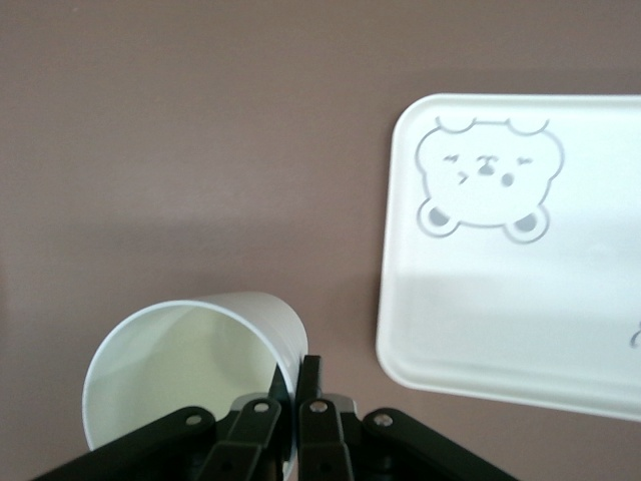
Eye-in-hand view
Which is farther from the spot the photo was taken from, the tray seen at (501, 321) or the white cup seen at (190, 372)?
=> I think the tray.
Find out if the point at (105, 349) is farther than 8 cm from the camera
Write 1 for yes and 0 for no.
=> 1
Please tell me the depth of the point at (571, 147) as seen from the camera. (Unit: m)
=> 0.274 m or so.
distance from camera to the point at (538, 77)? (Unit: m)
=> About 0.277 m from the camera.
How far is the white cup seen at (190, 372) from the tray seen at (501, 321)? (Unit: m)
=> About 0.224 m, straight-line.
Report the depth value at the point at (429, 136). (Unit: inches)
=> 11.5 in.
